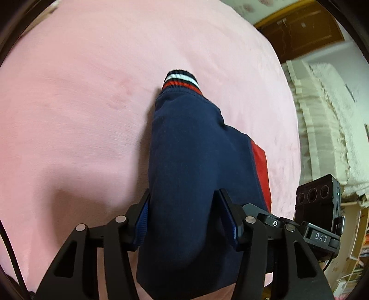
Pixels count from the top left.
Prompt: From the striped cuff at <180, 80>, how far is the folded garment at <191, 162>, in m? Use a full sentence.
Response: The distance separating the striped cuff at <180, 80> and the folded garment at <191, 162> is roughly 0.100 m.

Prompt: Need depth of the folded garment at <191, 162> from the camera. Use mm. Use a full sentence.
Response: Measured from the camera, the folded garment at <191, 162> is 106 mm away.

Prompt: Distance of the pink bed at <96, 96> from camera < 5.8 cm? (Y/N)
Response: N

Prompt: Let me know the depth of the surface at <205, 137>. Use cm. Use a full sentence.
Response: From the viewpoint of this photo, the surface at <205, 137> is 12.2 cm away.

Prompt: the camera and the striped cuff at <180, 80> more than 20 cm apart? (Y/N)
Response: N

